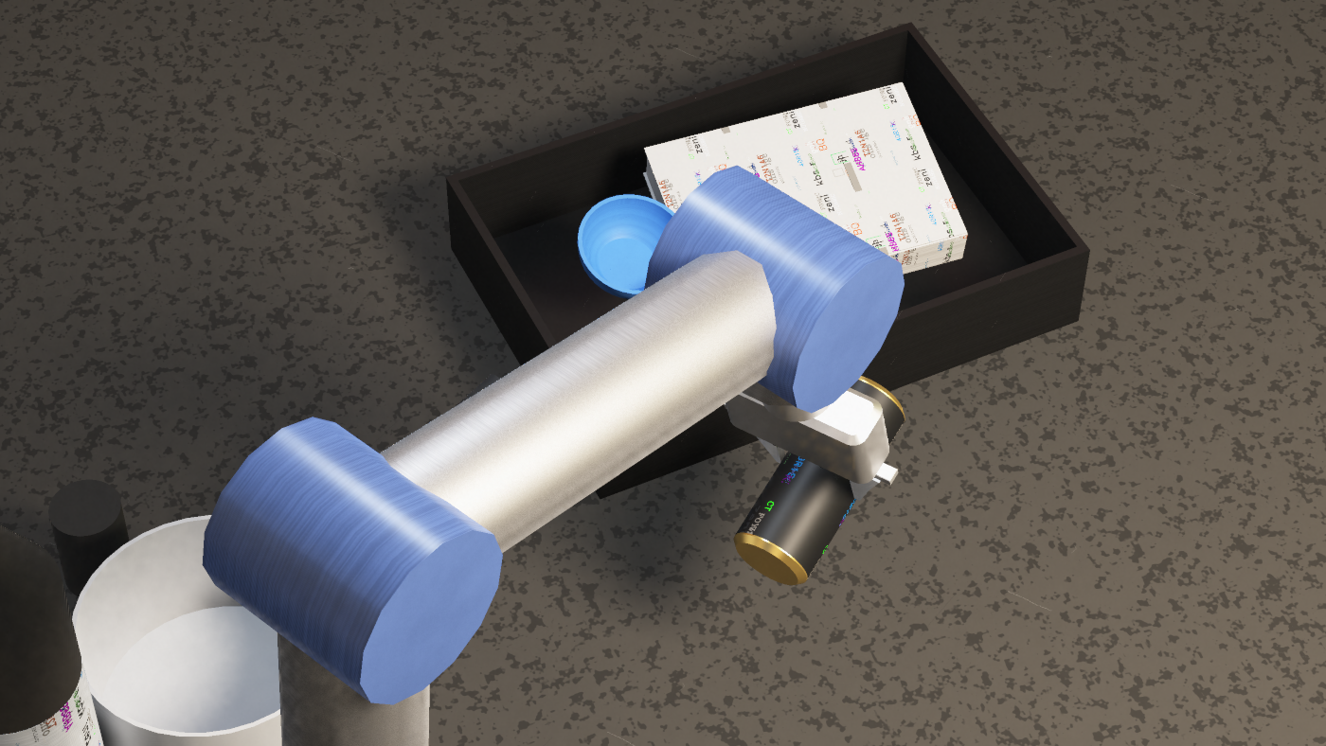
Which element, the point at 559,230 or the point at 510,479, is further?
the point at 559,230

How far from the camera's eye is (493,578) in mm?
1466

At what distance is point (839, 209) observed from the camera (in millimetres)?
2121

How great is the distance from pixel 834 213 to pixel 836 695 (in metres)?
0.375

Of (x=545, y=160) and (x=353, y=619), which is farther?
(x=545, y=160)

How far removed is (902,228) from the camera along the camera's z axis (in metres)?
2.115

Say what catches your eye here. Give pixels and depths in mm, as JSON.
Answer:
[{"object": "bowl", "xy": [621, 241], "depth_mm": 2114}]

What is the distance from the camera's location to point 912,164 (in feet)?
7.027

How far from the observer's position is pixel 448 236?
2.194 metres

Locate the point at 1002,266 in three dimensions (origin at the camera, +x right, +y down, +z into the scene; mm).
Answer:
(248, -78, 2172)

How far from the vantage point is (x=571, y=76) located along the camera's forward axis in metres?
2.306

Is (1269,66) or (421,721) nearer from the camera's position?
(421,721)

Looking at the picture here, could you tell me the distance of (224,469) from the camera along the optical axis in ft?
6.725

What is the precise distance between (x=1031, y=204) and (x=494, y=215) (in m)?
0.389

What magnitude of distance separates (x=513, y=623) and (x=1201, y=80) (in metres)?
0.732

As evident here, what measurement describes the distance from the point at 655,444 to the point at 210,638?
1.635 feet

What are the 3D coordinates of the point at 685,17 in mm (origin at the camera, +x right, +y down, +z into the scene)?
(18, -281, 2350)

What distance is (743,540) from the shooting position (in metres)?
1.850
